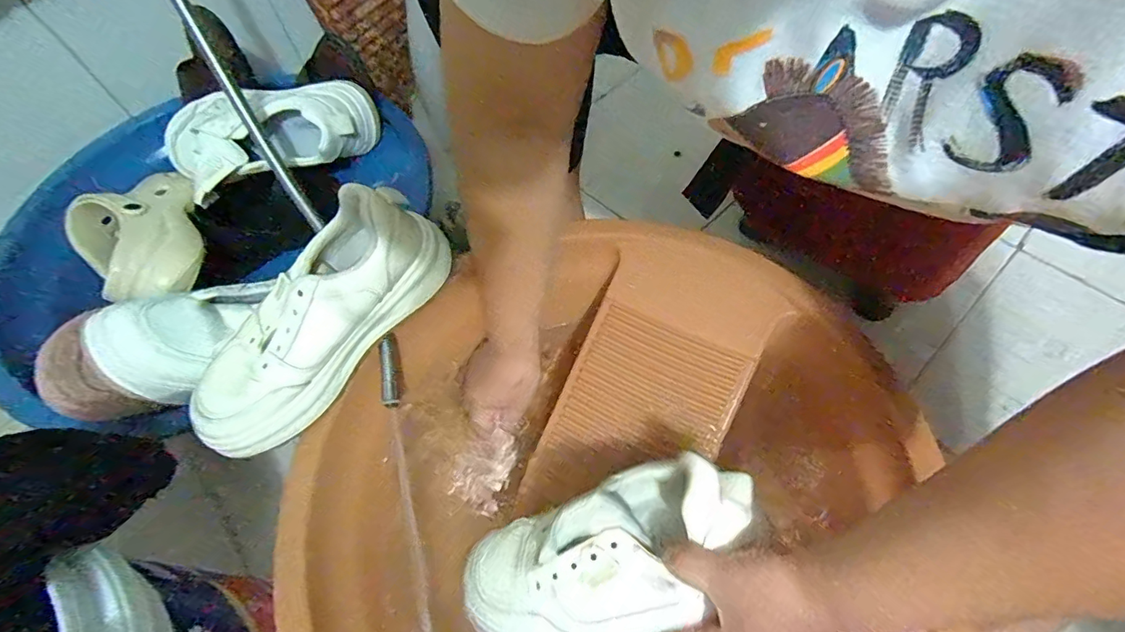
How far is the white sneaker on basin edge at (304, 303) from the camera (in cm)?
40.1
